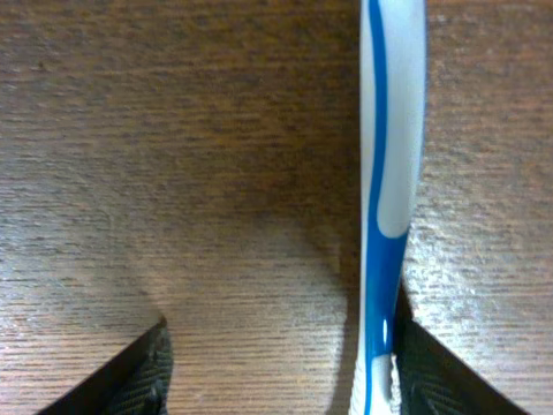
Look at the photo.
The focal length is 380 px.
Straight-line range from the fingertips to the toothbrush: 0.077 metres.
